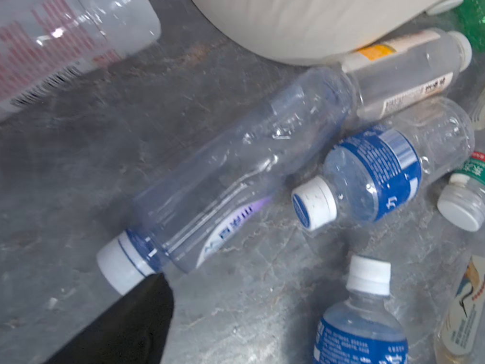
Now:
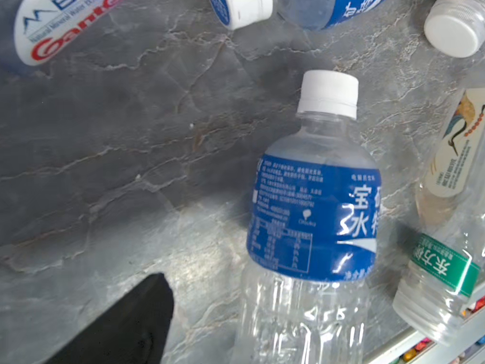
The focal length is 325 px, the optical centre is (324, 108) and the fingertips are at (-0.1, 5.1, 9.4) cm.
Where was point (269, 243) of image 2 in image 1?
out of view
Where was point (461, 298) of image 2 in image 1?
out of view
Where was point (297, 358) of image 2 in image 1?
out of view
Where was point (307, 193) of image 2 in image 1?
[357, 360]
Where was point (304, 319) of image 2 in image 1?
out of view
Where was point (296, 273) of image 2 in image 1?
out of view
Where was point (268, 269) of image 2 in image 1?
out of view
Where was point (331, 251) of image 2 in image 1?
out of view
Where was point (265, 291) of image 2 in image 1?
out of view
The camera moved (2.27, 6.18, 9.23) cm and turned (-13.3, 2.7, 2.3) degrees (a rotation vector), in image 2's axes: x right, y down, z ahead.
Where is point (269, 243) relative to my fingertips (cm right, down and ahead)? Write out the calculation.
Same point in image 1: out of view, so can't triangulate
Depth by eye ≈ 14.2 cm
Right of the camera ≈ -2.4 cm
Down from the camera ≈ 5.5 cm
From the fingertips = (right, down, depth) - fingertips = (-2.4, 5.5, 14.2) - (-0.1, 5.1, 9.4) = (-2.3, 0.4, 4.8) cm
Between the fingers? no
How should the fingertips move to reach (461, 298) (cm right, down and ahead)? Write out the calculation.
Same point in image 1: out of view, so can't triangulate
Depth by eye ≈ 19.5 cm
Right of the camera ≈ 8.3 cm
Down from the camera ≈ 10.7 cm
From the fingertips = (right, down, depth) - fingertips = (8.3, 10.7, 19.5) - (-0.1, 5.1, 9.4) = (8.4, 5.6, 10.1) cm
Between the fingers? no
